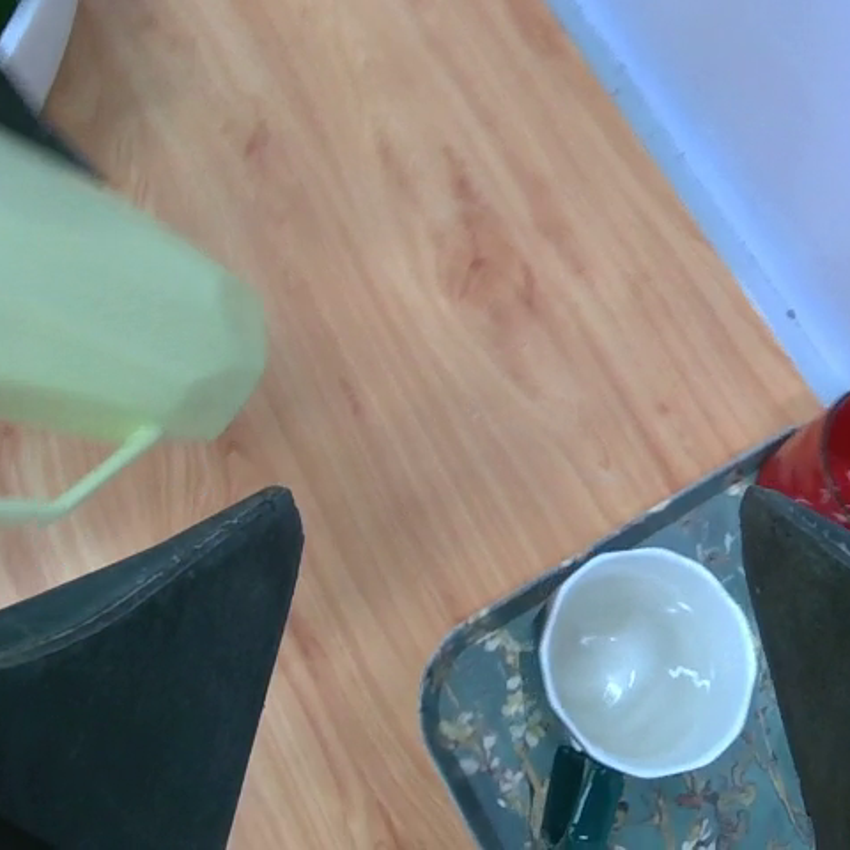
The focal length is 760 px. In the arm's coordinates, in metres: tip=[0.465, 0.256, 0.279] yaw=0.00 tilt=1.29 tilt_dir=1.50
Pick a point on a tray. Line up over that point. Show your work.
Tray: at (728, 806)
Spot straight below the gripper: (388, 655)
Error right in the picture ≈ 0.171 m
Error up in the picture ≈ -0.069 m
Picture right, in the arm's axes = (cos(yaw), sin(yaw)) = (cos(0.00), sin(0.00)) = (1.000, 0.000)
Picture up, in the arm's axes = (-sin(yaw), cos(yaw)) = (0.000, 1.000)
Move = error right * picture right + error up * picture up = 0.171 * (1.000, 0.000) + (-0.069) * (0.000, 1.000) = (0.171, -0.069) m
New position = tip + move = (0.465, 0.256) + (0.171, -0.069) = (0.636, 0.187) m
Distance to move = sqrt(0.171^2 + (-0.069)^2) = 0.184 m
Lined up before the move (within 0.02 m)? 0.184 >= 0.02, so no
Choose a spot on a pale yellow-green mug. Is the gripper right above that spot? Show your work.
Pale yellow-green mug: at (15, 301)
Spot straight below the gripper: (388, 655)
Error right in the picture ≈ -0.118 m
Error up in the picture ≈ 0.064 m
Picture right, in the arm's axes = (cos(yaw), sin(yaw)) = (cos(0.00), sin(0.00)) = (1.000, 0.000)
Picture up, in the arm's axes = (-sin(yaw), cos(yaw)) = (0.000, 1.000)
Move = error right * picture right + error up * picture up = -0.118 * (1.000, 0.000) + 0.064 * (0.000, 1.000) = (-0.118, 0.064) m
New position = tip + move = (0.465, 0.256) + (-0.118, 0.064) = (0.347, 0.320) m
Distance to move = sqrt((-0.118)^2 + 0.064^2) = 0.134 m
Lined up (within 0.02 m)? 0.134 >= 0.02, so no
